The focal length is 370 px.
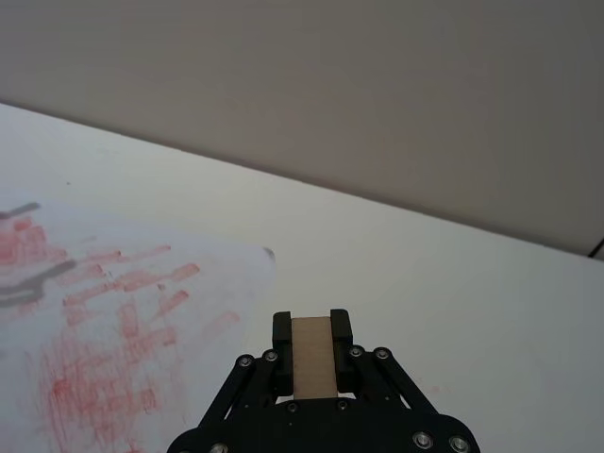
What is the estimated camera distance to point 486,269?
31.4 centimetres

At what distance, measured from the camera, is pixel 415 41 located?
0.921 feet

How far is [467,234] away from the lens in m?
0.339

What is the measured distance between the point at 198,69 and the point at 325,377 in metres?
0.319

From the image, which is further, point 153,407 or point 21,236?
point 21,236

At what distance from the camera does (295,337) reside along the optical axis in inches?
6.33

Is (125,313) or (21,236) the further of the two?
(21,236)

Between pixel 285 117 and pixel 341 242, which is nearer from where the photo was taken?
pixel 341 242

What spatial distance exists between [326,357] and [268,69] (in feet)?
0.888

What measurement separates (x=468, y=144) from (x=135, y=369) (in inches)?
12.17

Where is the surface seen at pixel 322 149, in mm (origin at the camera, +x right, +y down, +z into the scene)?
(21, -77, 371)

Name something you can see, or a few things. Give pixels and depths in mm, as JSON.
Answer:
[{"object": "stamp", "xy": [314, 364], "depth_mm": 153}]

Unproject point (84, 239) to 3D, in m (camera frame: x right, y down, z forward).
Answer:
(-0.180, 0.010, 0.306)

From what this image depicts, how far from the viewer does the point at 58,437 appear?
8.09 inches

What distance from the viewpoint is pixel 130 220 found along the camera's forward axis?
1.060ft

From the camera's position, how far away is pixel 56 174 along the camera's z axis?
35.3 cm

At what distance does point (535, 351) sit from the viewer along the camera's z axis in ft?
0.876

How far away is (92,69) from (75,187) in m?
0.146
